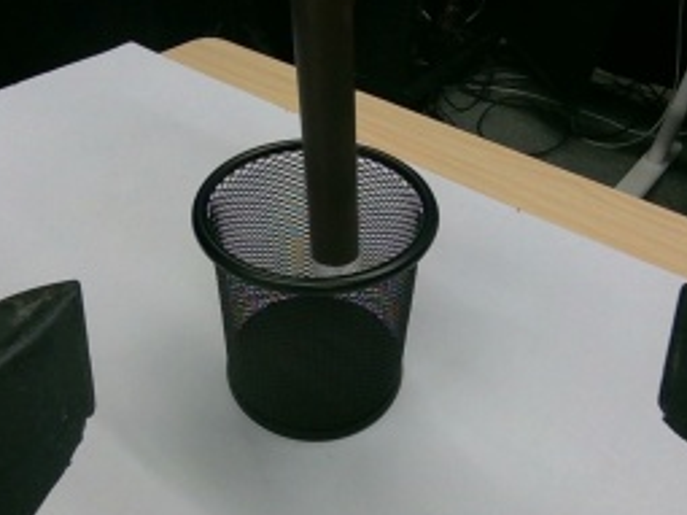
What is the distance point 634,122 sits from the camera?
5.867 ft

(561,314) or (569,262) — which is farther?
(569,262)

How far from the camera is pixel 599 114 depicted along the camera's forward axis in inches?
71.56

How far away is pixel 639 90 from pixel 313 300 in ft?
6.520

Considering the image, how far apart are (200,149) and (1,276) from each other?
0.161m

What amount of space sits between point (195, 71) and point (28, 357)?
48.4 centimetres

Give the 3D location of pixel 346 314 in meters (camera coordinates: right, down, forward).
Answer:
(0.001, 0.019, 0.202)

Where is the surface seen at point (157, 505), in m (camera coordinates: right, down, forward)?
(-0.073, 0.098, 0.227)

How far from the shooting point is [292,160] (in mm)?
246

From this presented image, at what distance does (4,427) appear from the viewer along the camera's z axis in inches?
2.46

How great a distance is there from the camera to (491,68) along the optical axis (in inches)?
79.46

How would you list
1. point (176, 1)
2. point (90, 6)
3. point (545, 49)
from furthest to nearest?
point (545, 49) > point (176, 1) > point (90, 6)

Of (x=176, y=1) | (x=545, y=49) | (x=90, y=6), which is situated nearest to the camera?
(x=90, y=6)

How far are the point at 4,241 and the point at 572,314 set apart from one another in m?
0.325

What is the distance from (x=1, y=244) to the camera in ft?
1.101

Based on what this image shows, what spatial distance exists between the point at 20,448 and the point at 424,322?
0.830 feet

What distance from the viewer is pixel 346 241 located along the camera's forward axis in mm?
210

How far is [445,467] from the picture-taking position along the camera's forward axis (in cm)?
24.6

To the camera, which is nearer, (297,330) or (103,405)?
(297,330)

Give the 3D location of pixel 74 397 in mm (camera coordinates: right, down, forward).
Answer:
(-37, 19, 78)

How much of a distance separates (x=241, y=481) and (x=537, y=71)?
179.1cm

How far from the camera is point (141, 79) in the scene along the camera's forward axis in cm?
49.4

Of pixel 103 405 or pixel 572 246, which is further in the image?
pixel 572 246
